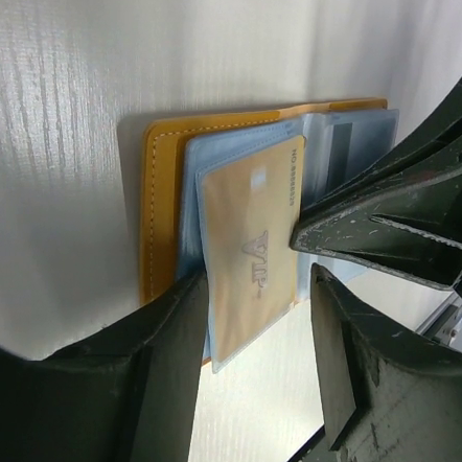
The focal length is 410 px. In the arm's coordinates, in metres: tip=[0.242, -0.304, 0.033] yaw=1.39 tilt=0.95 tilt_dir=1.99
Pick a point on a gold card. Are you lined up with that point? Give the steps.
Gold card: at (252, 193)
Where the gripper would land if it went straight down: (234, 266)
Offset right in the picture ≈ 0.009 m
Offset up in the picture ≈ 0.027 m
Picture right, in the arm's axes = (cos(yaw), sin(yaw)) = (cos(1.39), sin(1.39)) = (0.180, 0.984)
Picture up, in the arm's axes = (-sin(yaw), cos(yaw)) = (-0.984, 0.180)
Move = offset right × picture right + offset up × picture up = 0.009 × (0.180, 0.984) + 0.027 × (-0.984, 0.180) = (-0.025, 0.014) m
New position = tip + move = (0.242, -0.304) + (-0.025, 0.014) = (0.217, -0.290) m
Distance to move = √((-0.025)² + 0.014²) = 0.029 m
Lined up (within 0.02 m)? 0.029 ≥ 0.02, so no
